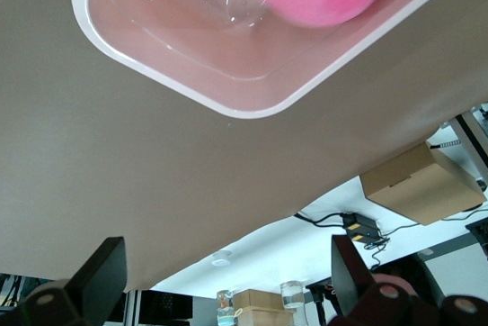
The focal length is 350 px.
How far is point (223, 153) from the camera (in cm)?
67.5
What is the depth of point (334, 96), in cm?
58.6
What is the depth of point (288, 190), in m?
0.808
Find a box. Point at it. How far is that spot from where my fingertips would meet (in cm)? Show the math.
Where the fingertips would meet: at (229, 241), depth ~ 16.4 cm
Box: at (421, 185), depth ~ 74.7 cm
Forward = object depth - fingertip depth = 74.7 - 16.4 = 58.3 cm
Right of the fingertips ~ 37.6 cm
Down from the fingertips ~ 9.2 cm
Total distance = sqrt(forward**2 + right**2 + down**2) = sqrt(58.3**2 + 37.6**2 + 9.2**2) = 70.0 cm
